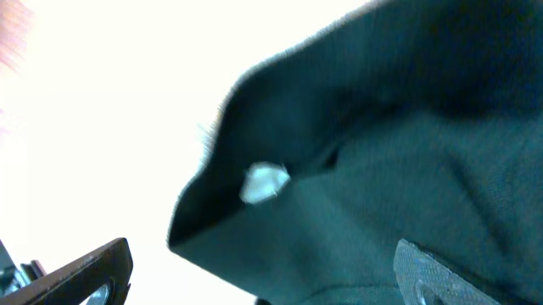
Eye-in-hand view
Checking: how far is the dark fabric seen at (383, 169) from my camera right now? 0.167 m
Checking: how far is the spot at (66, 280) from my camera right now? 0.064 m
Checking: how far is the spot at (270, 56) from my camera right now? 0.220 m
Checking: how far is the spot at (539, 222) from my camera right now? 0.135 m
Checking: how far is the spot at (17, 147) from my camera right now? 0.457 m
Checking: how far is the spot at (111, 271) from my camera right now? 0.082 m
